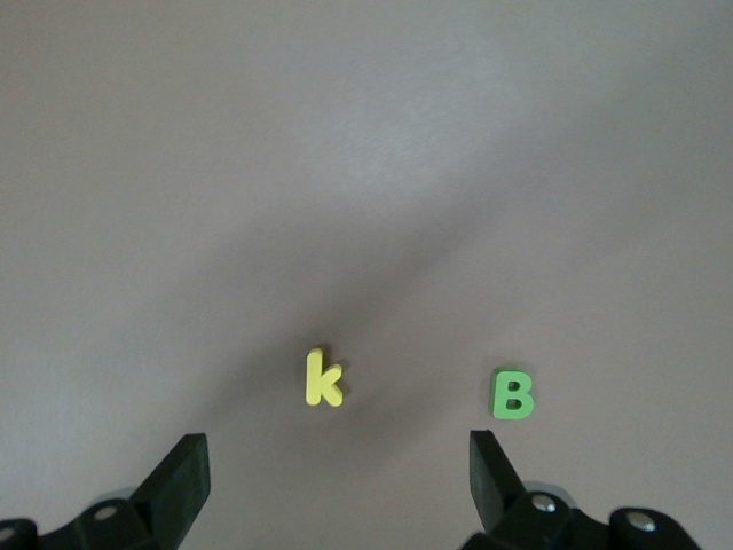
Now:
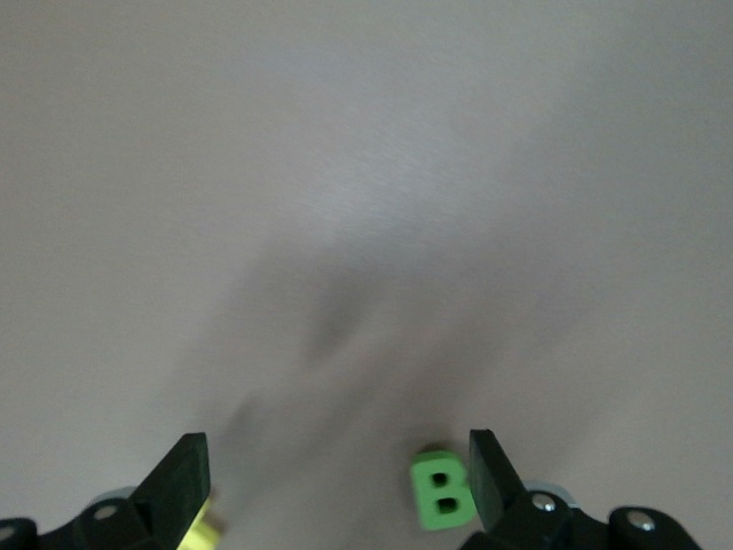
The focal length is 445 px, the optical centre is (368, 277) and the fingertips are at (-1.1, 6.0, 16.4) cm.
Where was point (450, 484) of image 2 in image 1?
[520, 390]
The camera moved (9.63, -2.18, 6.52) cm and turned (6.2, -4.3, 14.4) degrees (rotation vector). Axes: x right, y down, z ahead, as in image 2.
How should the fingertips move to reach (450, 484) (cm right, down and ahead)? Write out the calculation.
In image 1: (520, 390)
Lens distortion: small
Without the rotation = (520, 390) rotated by (-6.2, 4.3, -14.4) degrees = (595, 398)
Parallax in x = 595 - 450 = 145 px
Pixels from centre = 595 - 368 = 227 px
Depth = (focal length × move right - pixels from centre × move ahead) / parallax = (445 × 9.63 - 227 × 6.52) / 145 = (4285.35 - 1480.04) / 145 = 2805.31 / 145 = 19.3 cm
Right of the camera = (x - centre x) × depth / focal length = (450 - 368) × 19.3 / 445 = 3.6 cm
Down from the camera = (y - centre y) × depth / focal length = (484 - 277) × 19.3 / 445 = 9.0 cm
Offset = (right, down, depth) - fingertips = (3.6, 9.0, 19.3) - (-1.1, 6.0, 16.4) = (4.7, 3.0, 2.9) cm
Between the fingers? no
